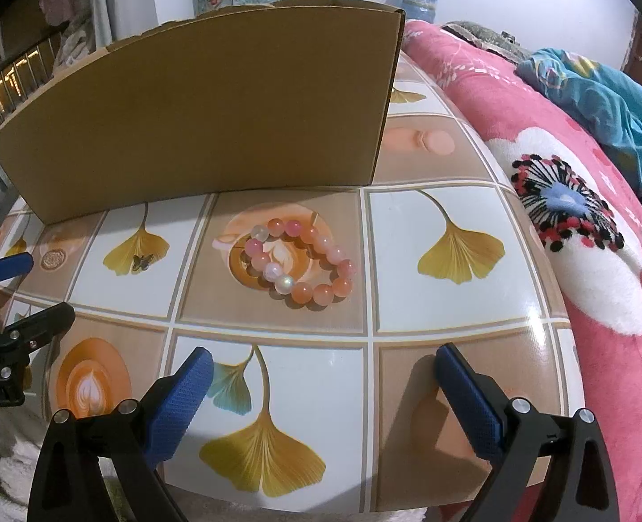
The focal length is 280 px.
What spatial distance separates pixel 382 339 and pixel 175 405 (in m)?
0.09

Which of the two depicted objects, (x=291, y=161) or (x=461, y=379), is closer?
(x=461, y=379)

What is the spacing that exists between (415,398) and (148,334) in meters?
0.13

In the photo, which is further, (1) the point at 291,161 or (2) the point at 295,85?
(1) the point at 291,161

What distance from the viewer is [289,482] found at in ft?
0.28

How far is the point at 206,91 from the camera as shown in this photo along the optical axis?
0.11 m

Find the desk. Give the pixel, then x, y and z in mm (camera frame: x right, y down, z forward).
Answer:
(450, 265), at (68, 2, 133)

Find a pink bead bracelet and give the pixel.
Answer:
[301, 265]

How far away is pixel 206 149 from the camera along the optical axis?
0.14 meters

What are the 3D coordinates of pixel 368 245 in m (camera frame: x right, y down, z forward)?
(0.026, -0.009, 0.149)

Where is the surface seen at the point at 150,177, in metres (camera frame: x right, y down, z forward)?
(-0.112, -0.057, 0.150)

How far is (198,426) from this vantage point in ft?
0.32

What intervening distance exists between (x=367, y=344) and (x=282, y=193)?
10.7cm

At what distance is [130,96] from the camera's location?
0.10 m

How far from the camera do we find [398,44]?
0.10 meters

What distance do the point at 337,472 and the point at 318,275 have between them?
0.310ft

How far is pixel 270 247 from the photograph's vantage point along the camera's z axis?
0.15 meters

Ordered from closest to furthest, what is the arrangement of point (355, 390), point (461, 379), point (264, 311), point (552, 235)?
point (461, 379), point (355, 390), point (264, 311), point (552, 235)

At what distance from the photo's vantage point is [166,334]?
0.12 m
